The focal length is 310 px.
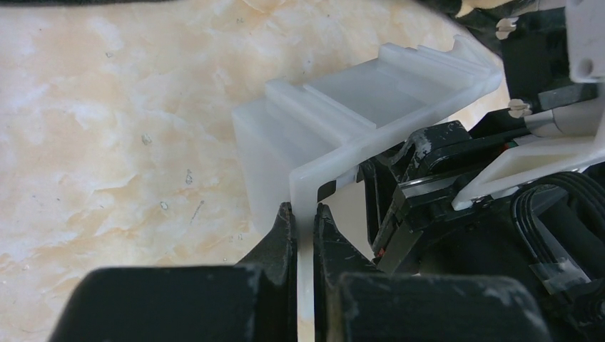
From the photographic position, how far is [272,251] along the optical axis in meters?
0.090

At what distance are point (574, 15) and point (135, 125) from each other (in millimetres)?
228

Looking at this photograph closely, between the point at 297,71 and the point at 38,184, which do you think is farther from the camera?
the point at 297,71

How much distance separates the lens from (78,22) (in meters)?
0.202

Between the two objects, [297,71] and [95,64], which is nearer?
[95,64]

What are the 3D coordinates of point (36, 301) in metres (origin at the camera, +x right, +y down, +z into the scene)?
(-0.157, 0.076, 0.177)

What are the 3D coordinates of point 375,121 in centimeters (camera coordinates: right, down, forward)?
(3.6, -2.6, 16.2)

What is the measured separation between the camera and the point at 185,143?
223 millimetres

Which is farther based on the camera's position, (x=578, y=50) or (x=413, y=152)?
(x=413, y=152)

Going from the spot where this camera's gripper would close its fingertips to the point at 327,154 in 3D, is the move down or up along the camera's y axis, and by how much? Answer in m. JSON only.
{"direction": "up", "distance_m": 0.027}

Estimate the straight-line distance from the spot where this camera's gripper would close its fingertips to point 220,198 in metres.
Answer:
0.102

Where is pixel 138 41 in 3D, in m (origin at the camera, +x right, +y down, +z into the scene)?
(-0.120, -0.092, 0.217)

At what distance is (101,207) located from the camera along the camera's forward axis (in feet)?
0.643

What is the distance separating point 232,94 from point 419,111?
0.481 ft

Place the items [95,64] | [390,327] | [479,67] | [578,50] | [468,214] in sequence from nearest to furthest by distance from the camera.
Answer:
1. [390,327]
2. [578,50]
3. [468,214]
4. [479,67]
5. [95,64]

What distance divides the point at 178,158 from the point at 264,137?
88mm

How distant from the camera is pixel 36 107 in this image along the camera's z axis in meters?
0.188

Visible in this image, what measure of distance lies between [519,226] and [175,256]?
0.200 m

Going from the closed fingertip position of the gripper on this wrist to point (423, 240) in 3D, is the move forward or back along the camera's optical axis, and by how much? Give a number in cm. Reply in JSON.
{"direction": "back", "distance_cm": 2.5}

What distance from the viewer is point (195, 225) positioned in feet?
0.719

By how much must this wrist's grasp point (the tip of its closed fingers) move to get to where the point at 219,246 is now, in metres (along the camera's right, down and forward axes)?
(-0.064, 0.035, 0.075)

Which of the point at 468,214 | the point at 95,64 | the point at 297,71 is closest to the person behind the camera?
the point at 468,214

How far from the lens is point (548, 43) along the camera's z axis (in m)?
0.077

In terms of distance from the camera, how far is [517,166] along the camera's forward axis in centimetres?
11.1

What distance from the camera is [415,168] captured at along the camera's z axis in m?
0.124

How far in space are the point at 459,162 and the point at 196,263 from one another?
0.181 metres

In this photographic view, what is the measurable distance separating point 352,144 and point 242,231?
132 mm
